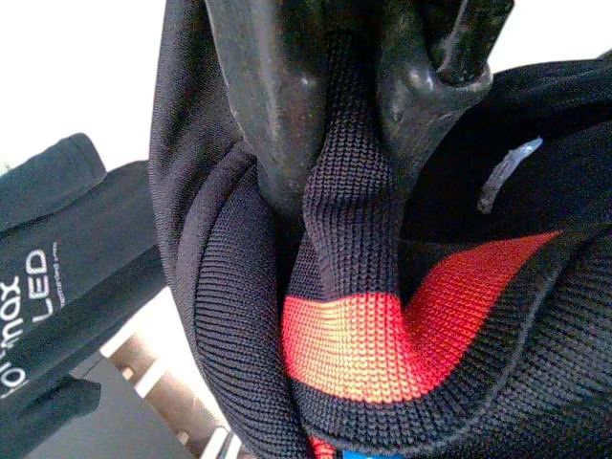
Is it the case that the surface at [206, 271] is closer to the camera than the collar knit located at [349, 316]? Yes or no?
no
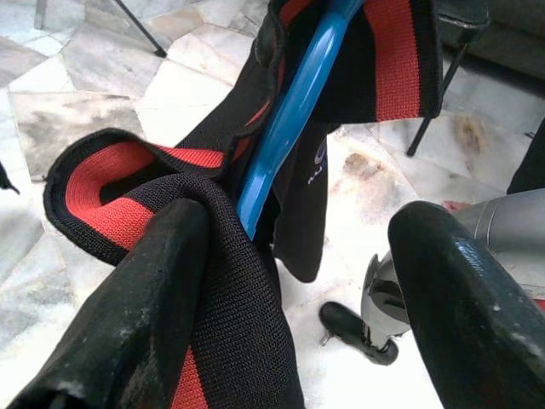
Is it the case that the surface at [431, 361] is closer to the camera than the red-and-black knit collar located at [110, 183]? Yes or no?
yes
